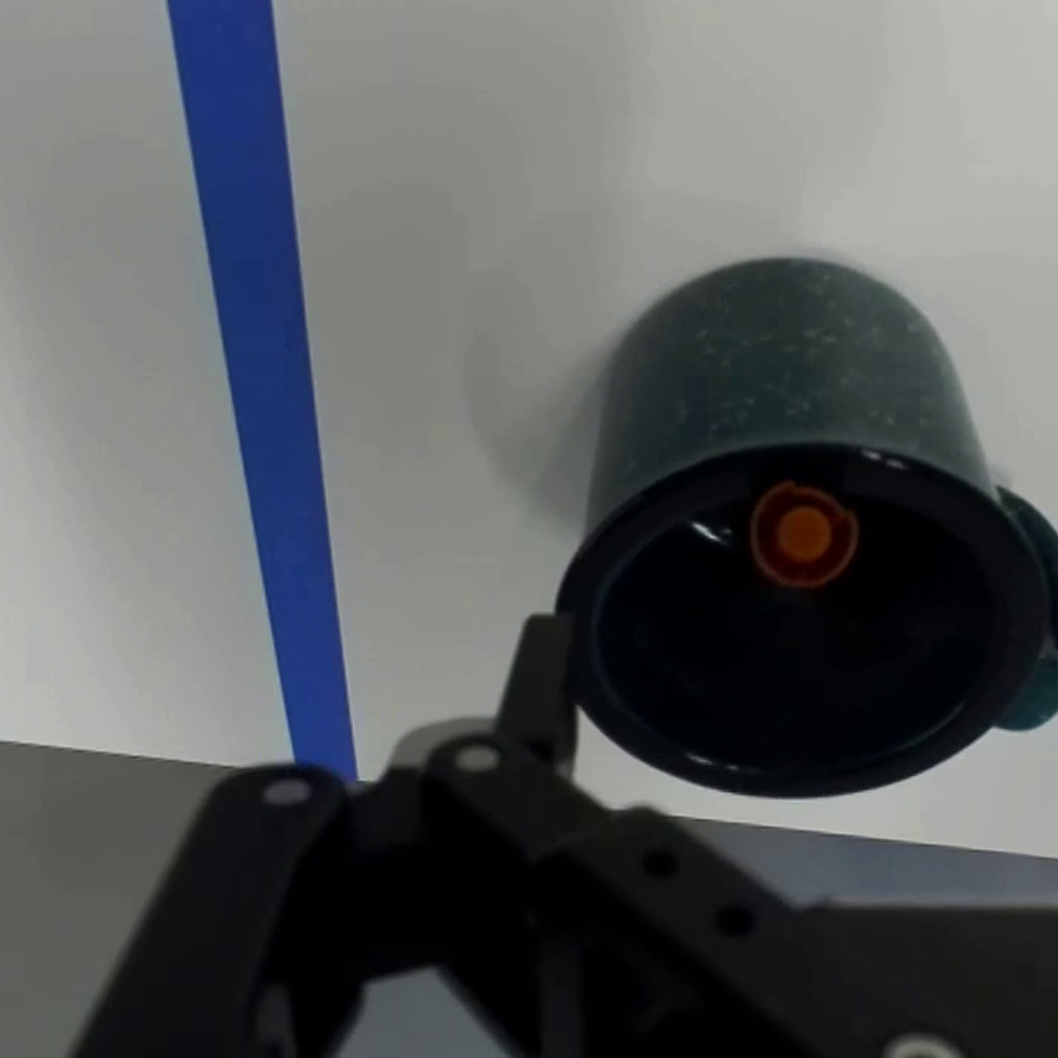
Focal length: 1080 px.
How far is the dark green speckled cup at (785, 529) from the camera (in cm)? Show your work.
Real span: about 12.6 cm
Edges: (690, 284), (884, 783)
Span in the image = sqrt((884 - 690)^2 + (783 - 284)^2) = 535 px
Depth = focal length * real span / span in the image = 1080 * 12.6 / 535 = 25.4 cm
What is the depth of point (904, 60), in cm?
23.3
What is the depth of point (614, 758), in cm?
38.8
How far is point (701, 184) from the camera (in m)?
0.25
